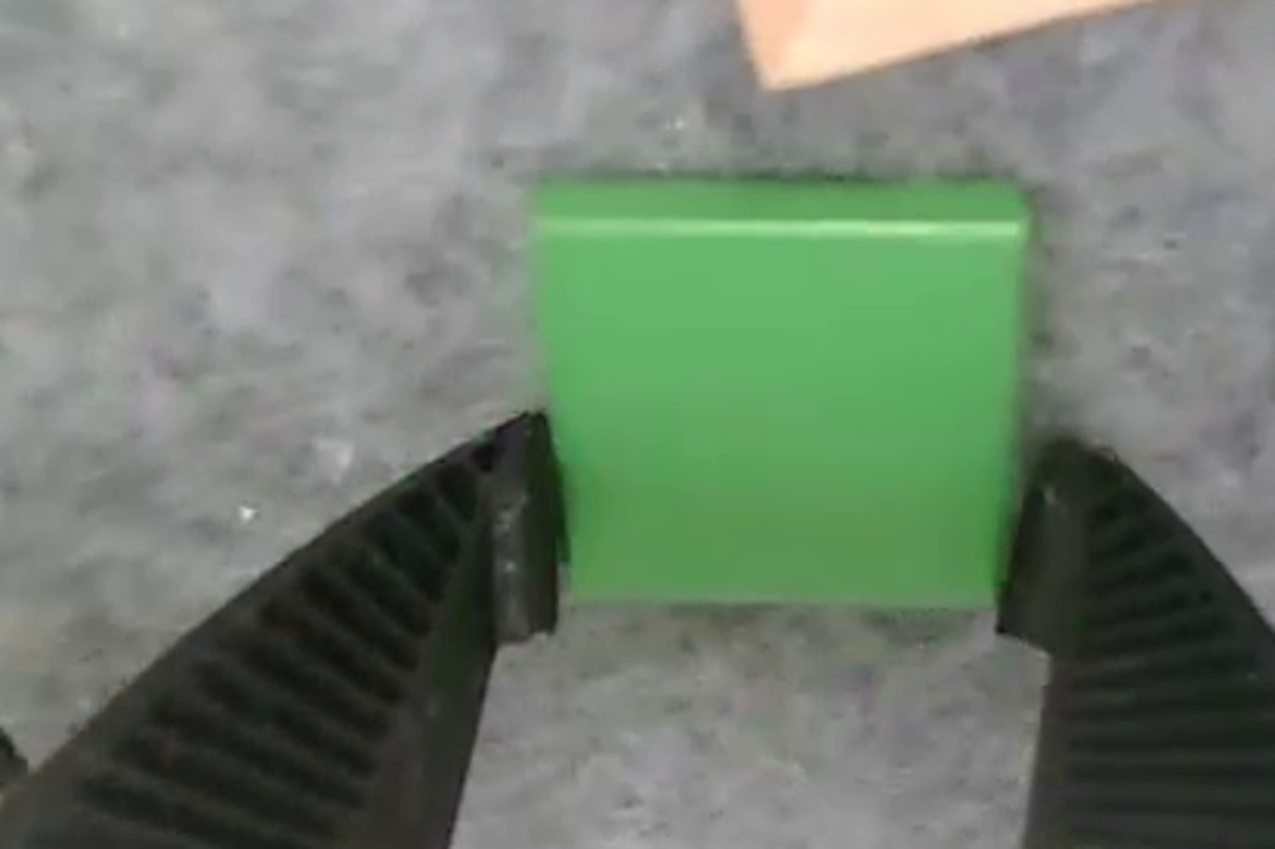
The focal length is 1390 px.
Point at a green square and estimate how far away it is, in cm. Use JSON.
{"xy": [779, 399], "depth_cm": 11.9}
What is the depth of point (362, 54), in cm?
10.8
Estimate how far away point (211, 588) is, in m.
0.14
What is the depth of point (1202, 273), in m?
0.11
